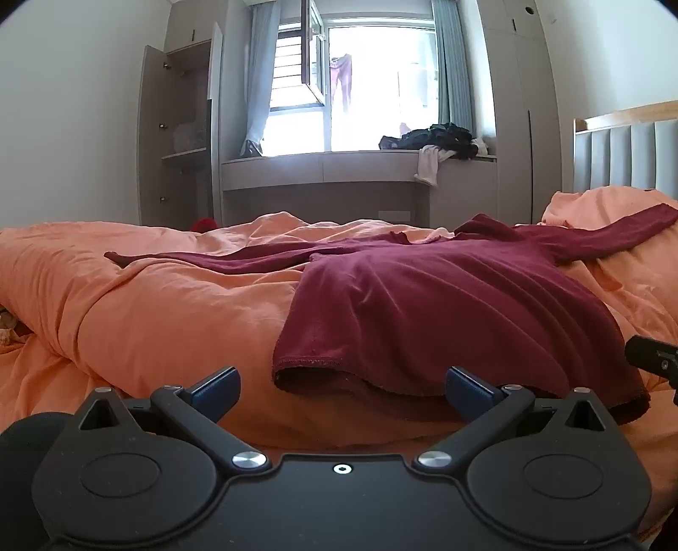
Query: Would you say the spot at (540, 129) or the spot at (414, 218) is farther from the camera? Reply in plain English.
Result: I'd go with the spot at (414, 218).
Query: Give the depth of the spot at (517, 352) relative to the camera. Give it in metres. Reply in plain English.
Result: I'd say 0.23 m.
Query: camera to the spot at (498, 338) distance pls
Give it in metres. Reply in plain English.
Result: About 0.24 m from the camera.
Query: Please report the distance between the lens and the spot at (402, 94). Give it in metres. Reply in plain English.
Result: I'd estimate 2.36 m.
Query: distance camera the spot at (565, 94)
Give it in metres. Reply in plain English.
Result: Approximately 1.48 m.
